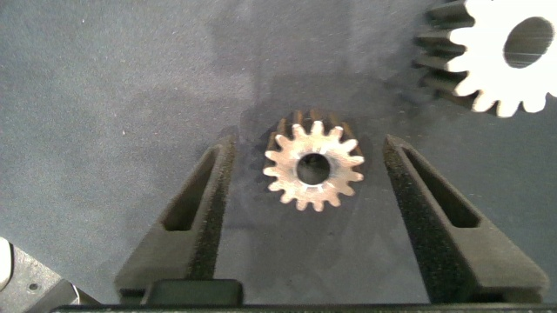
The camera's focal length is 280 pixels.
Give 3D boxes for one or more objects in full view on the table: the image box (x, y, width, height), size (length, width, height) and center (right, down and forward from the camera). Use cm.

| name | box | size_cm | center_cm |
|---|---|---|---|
| metal gear | [263, 110, 101, 102] | [3.8, 3.8, 2.9] | [1.5, -0.1, 12.5] |

